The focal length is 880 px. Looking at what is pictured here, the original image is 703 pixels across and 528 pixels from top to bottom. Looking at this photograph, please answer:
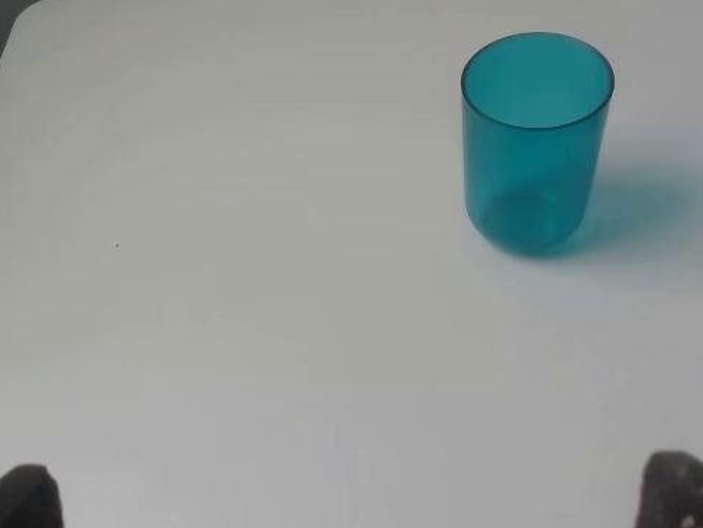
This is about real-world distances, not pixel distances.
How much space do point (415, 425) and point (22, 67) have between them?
41.4 cm

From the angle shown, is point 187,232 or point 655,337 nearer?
point 655,337

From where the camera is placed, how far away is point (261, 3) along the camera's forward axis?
0.66 metres

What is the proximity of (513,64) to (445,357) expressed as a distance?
15.1 cm

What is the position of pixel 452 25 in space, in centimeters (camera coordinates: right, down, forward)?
(7.0, -16.5, 61.8)

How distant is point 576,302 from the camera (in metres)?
0.46

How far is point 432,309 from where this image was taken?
0.46 metres

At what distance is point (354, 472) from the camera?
0.41 metres

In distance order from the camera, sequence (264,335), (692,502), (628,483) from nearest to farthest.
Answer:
(692,502), (628,483), (264,335)

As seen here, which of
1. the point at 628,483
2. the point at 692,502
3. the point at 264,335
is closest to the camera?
the point at 692,502

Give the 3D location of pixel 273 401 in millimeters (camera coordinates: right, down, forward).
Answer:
(-39, 68, 433)

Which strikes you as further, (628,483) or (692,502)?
(628,483)

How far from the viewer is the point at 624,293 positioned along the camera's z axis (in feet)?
1.51

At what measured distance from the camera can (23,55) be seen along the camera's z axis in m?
0.65

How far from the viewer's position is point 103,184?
548 millimetres

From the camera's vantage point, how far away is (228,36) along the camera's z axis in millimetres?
637

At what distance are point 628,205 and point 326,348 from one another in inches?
7.37

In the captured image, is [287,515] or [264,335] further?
[264,335]

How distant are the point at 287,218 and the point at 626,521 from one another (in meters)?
0.24

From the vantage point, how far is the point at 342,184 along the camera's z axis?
1.728 feet

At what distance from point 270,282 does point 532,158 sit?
0.512 feet

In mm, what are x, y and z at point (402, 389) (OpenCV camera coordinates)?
(25, 61, 432)
